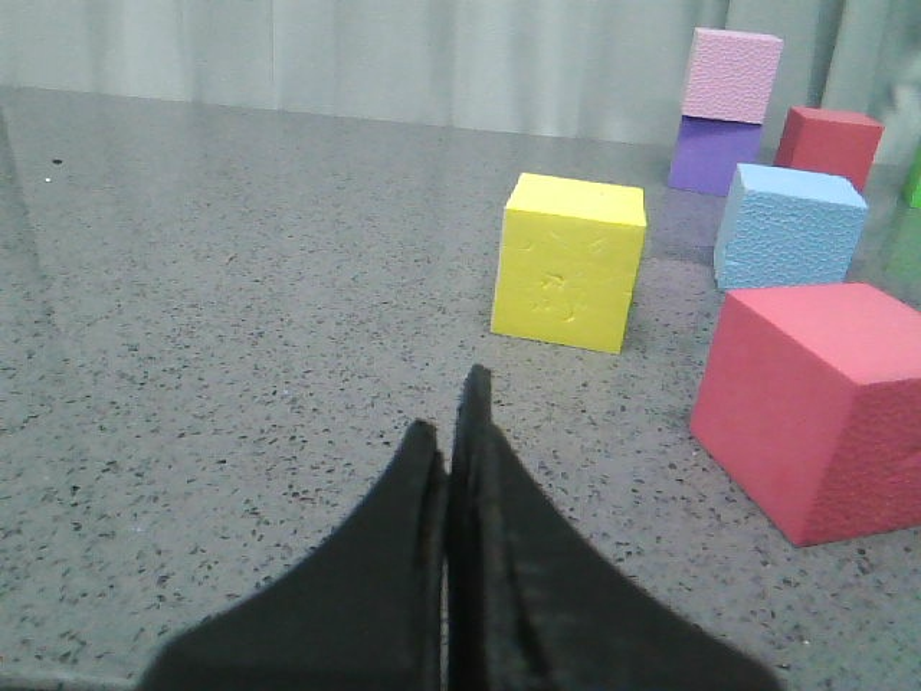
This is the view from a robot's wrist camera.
the yellow cube at (569, 259) width estimate: 2.4 inches.
the large red cube at (819, 408) observed depth: 8.2 inches.
